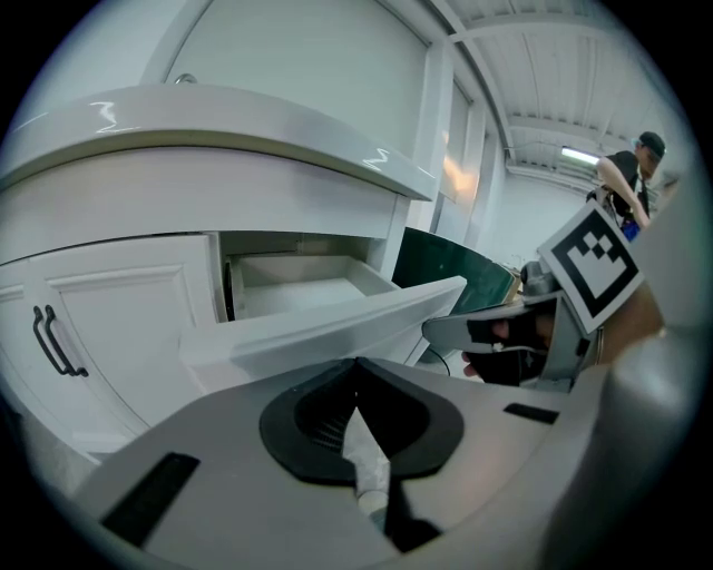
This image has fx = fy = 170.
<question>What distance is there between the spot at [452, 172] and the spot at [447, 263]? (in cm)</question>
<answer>Around 170.5 cm</answer>
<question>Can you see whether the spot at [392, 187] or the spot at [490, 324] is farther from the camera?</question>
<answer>The spot at [392, 187]</answer>
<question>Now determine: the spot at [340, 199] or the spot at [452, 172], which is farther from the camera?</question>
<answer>The spot at [452, 172]</answer>
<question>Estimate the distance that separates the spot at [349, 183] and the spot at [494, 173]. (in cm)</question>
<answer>Around 324.4 cm</answer>
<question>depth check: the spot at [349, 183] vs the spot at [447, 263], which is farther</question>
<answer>The spot at [447, 263]</answer>
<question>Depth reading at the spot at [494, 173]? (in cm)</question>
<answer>Around 192.5 cm</answer>
